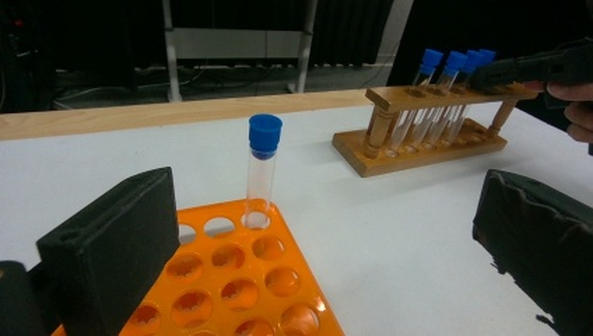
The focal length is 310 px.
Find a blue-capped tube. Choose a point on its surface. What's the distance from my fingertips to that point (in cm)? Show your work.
Where the fingertips would meet: pixel (322, 188), depth ~ 11.4 cm
Blue-capped tube: pixel (265, 122), depth ~ 15.1 cm
Ahead = object depth - fingertip depth = 15.1 - 11.4 = 3.7 cm
Right of the fingertips ~ -2.5 cm
Down from the fingertips ~ -3.0 cm
Straight-line distance = sqrt(ahead**2 + right**2 + down**2) = sqrt(3.7**2 + (-2.5)**2 + (-3.0)**2) = 5.4 cm
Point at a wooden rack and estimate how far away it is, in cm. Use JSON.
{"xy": [358, 144], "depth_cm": 34.5}
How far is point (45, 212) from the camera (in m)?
0.229
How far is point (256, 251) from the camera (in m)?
0.178
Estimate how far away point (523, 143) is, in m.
0.443
